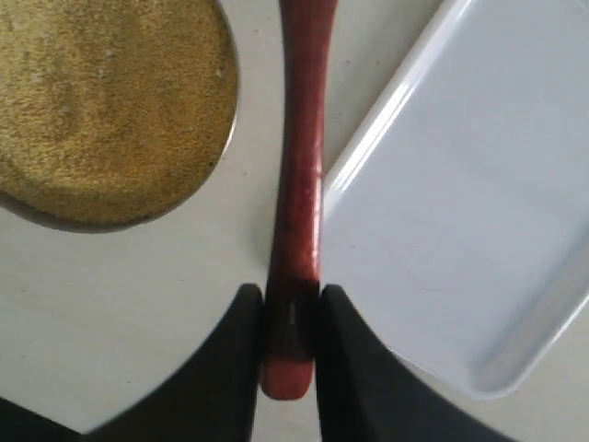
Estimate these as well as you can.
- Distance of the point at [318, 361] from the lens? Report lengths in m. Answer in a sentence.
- From where the picture was taken, the point at [318, 361] is about 0.105 metres away.
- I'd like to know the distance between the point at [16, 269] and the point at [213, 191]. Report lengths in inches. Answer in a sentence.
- The estimated distance from the point at [213, 191] to the point at [16, 269] is 5.5 inches.
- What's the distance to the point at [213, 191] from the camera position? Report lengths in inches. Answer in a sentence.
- The distance between the lens and the point at [213, 191] is 11.6 inches.
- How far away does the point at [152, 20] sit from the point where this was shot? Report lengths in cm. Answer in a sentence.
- The point at [152, 20] is at a depth of 22.0 centimetres.
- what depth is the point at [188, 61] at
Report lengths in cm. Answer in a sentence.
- Measured from the camera, the point at [188, 61] is 22.1 centimetres away.
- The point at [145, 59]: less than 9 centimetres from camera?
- no
